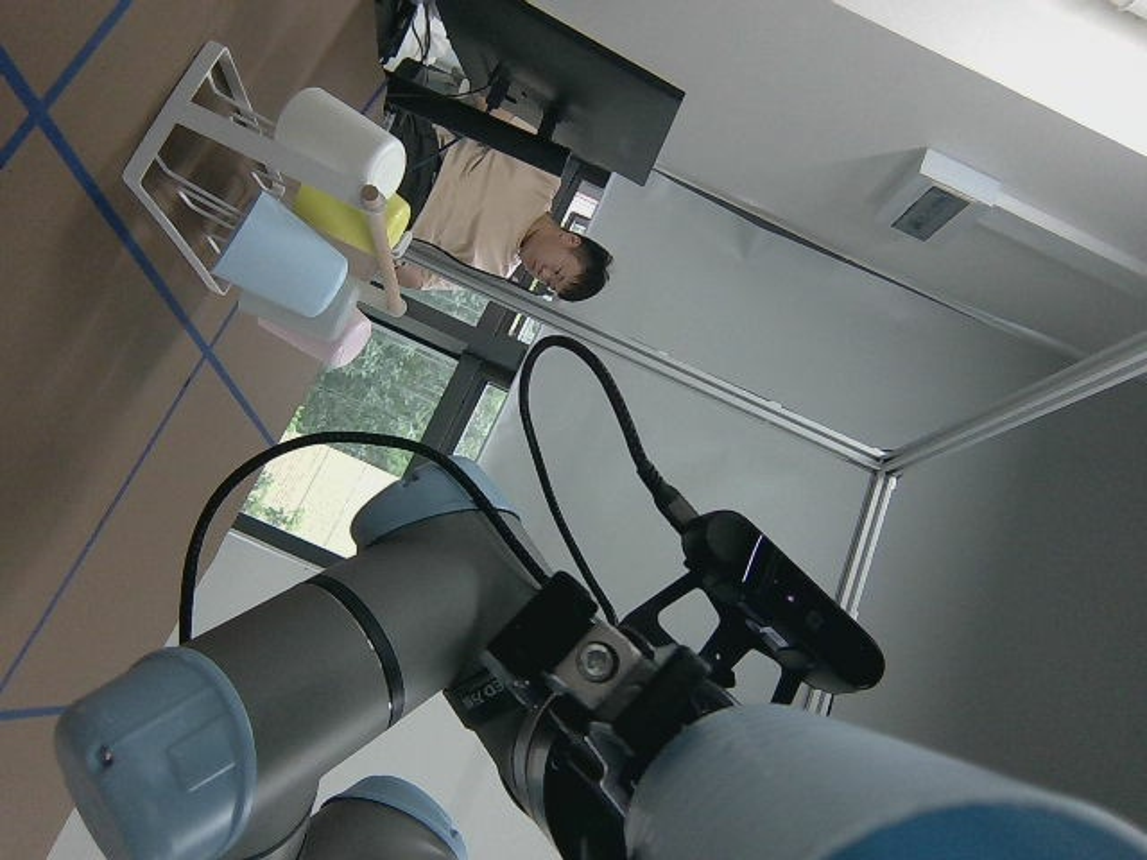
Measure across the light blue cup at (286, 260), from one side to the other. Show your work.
Actual span ≈ 6.4 cm
Edges: (262, 298), (309, 228)
Span in the image = √((309 − 262)² + (298 − 228)²) = 84 px
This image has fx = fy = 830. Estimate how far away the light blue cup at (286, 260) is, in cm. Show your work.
Distance = focal length × actual span ÷ span in the image = 830 × 6.4 ÷ 84 = 63.2 cm
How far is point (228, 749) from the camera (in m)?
0.32
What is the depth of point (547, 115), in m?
1.16
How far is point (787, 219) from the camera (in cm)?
293.3
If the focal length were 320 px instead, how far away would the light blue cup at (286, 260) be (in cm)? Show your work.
Distance = focal length × actual span ÷ span in the image = 320 × 6.4 ÷ 84 = 24.4 cm
